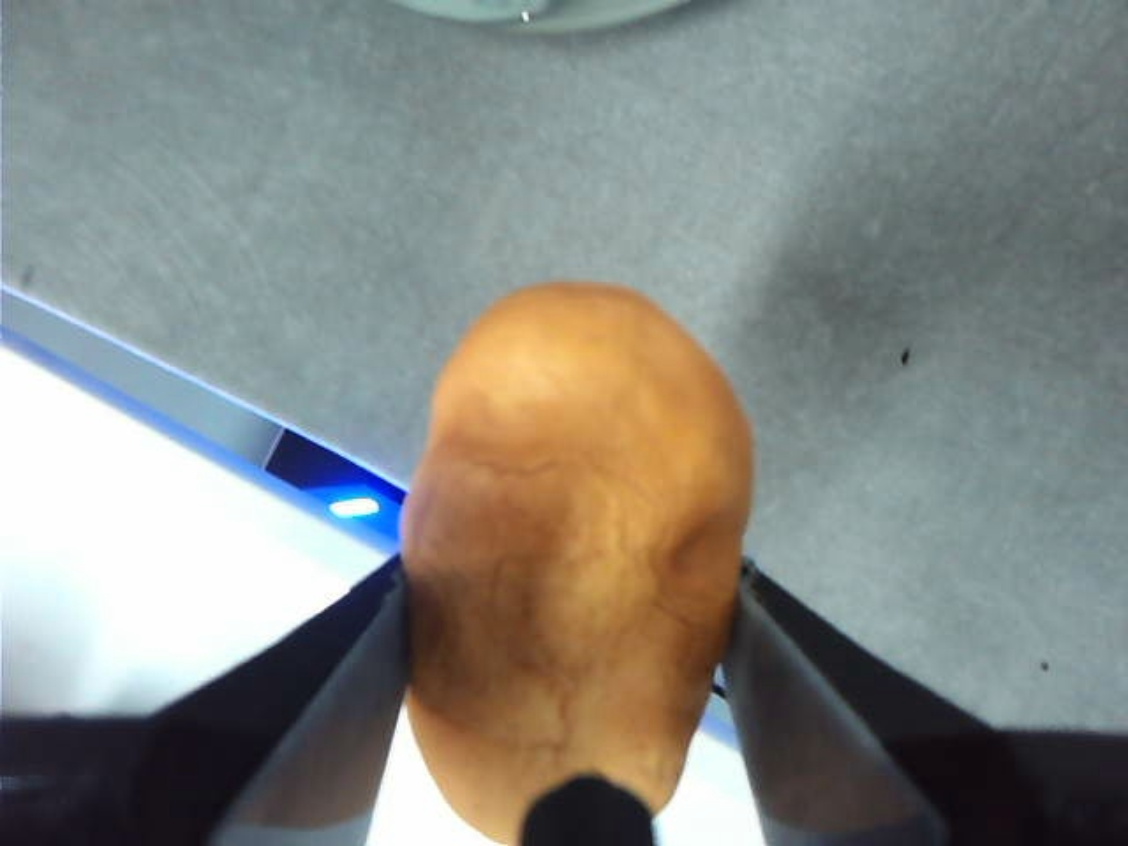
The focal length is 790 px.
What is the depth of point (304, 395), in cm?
31.9
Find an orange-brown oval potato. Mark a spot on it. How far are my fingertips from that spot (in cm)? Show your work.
Where the fingertips would meet: at (577, 573), depth ≈ 13.4 cm
Orange-brown oval potato: at (577, 506), depth ≈ 10.2 cm
Ahead = object depth − fingertip depth = 10.2 − 13.4 = -3.2 cm
Right of the fingertips ≈ 0.0 cm
Down from the fingertips ≈ -1.5 cm
Straight-line distance = √(ahead² + right² + down²) = √((-3.2)² + 0.0² + (-1.5)²) = 3.5 cm
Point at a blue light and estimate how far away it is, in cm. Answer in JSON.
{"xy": [358, 510], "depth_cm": 32.1}
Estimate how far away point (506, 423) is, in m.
0.106
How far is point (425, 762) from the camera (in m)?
0.119
